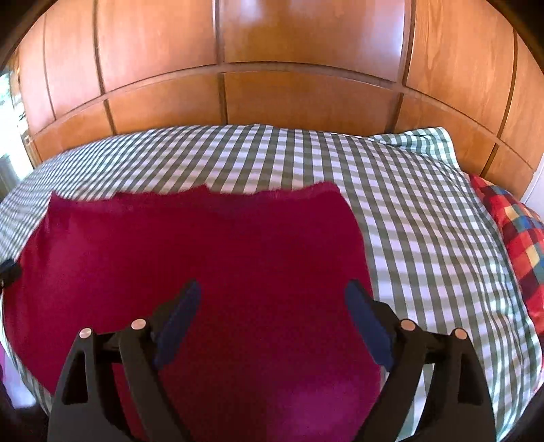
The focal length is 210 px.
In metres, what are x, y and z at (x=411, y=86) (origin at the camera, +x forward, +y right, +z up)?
(0.286, 0.301, 0.301)

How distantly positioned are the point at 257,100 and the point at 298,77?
0.101 meters

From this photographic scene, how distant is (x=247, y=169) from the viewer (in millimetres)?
313

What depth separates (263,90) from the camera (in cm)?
37.4

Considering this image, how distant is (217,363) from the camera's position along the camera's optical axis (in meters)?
0.139

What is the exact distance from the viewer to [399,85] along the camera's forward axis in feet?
0.969

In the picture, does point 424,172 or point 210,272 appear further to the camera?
point 424,172

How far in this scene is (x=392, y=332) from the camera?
64 mm

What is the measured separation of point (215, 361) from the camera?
0.457ft

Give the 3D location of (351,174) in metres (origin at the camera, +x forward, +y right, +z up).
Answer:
(0.304, 0.129, 0.086)

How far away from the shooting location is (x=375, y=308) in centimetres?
8.0

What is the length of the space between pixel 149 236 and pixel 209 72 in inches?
14.61

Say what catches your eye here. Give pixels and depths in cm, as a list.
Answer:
- garment [204,255]: 19.3 cm
- checked bed [425,238]: 22.7 cm

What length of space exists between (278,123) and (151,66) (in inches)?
13.55

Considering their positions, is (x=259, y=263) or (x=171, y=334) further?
(x=259, y=263)

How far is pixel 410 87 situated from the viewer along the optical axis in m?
0.289

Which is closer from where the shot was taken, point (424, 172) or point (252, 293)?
point (252, 293)

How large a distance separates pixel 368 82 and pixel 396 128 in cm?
12.7
